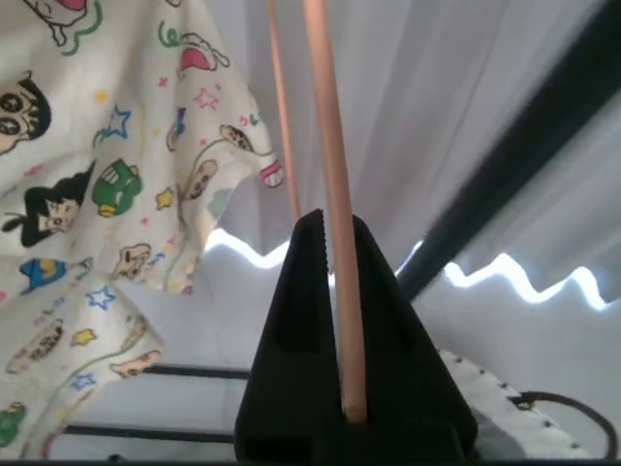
(1) distance from camera to point column 205, row 219?
A: 0.44m B: 0.23m C: 0.87m
Solution: A: 0.44m
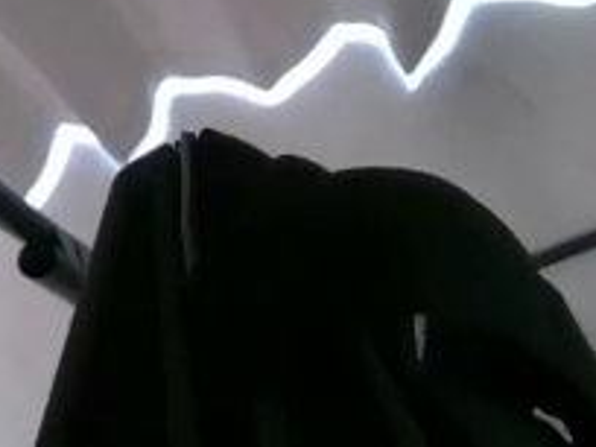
(2) distance from camera to point column 16, row 433?
A: 0.89m B: 1.26m
Solution: B: 1.26m
